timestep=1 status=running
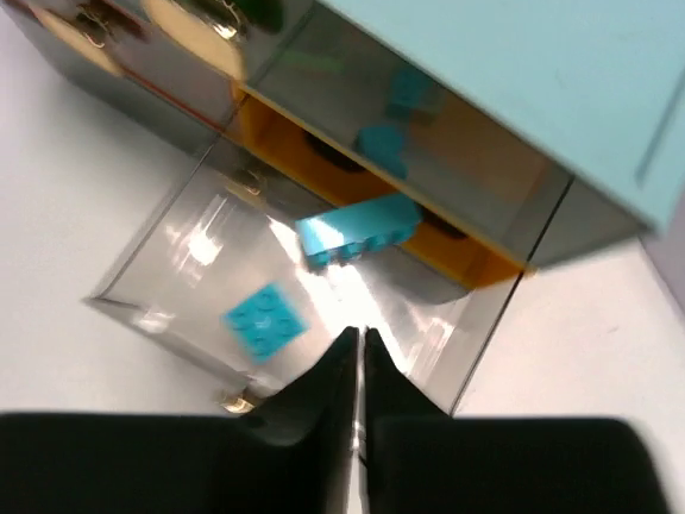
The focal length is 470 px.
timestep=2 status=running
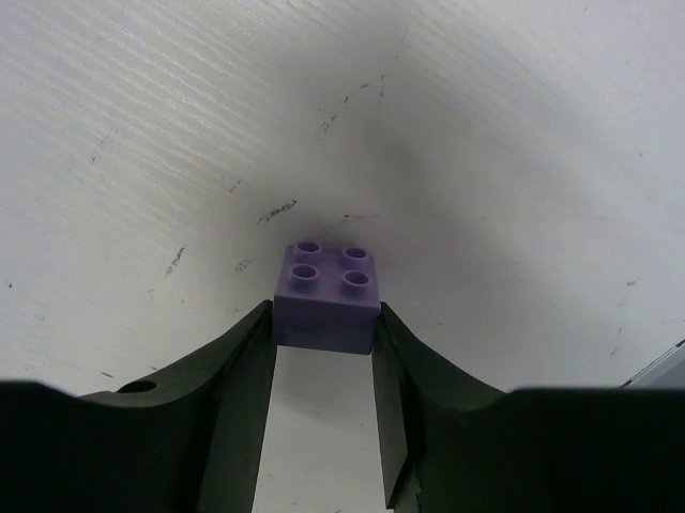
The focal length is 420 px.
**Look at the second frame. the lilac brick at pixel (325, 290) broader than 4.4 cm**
no

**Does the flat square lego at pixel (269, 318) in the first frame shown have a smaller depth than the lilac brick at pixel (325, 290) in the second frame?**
no

